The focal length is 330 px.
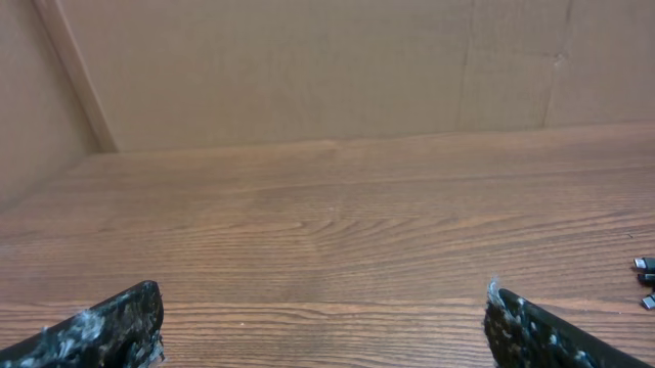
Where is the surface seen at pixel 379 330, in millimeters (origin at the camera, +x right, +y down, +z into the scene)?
(41, 120, 271)

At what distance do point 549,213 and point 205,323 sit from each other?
0.383 metres

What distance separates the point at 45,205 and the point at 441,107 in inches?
26.10

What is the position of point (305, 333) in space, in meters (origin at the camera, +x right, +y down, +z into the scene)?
(-0.019, 0.124, 0.275)

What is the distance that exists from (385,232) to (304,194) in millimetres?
137

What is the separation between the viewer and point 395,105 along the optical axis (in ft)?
1.929

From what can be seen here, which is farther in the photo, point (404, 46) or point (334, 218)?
point (404, 46)

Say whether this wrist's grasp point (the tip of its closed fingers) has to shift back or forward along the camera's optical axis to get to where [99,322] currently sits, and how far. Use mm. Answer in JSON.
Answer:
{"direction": "back", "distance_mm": 25}

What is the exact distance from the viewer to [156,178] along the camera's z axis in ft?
1.827

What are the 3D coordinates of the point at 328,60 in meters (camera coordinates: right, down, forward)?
(-0.001, -0.208, 0.559)

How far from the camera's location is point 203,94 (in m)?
0.602

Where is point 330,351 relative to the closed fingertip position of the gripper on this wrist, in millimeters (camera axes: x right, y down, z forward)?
(2, 97, 164)

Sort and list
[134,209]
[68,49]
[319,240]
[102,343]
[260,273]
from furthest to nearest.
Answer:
[68,49] → [134,209] → [319,240] → [260,273] → [102,343]

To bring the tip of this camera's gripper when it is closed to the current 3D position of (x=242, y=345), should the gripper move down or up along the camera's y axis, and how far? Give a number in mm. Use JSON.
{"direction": "down", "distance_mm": 98}

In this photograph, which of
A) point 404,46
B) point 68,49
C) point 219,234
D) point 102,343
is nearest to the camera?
point 102,343

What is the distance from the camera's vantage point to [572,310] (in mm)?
269

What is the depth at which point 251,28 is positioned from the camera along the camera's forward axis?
54.1 centimetres

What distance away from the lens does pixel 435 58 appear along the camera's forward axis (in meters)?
0.545

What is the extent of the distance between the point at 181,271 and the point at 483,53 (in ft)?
1.777

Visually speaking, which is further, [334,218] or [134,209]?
[134,209]

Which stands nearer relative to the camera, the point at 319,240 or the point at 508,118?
the point at 319,240

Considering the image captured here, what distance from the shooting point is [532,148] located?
0.518m

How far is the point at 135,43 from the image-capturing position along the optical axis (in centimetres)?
56.4

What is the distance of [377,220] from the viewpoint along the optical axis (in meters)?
0.398

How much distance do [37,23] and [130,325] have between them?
2.422 feet

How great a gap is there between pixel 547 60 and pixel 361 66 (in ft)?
0.984

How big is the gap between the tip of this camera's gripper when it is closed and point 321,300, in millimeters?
220
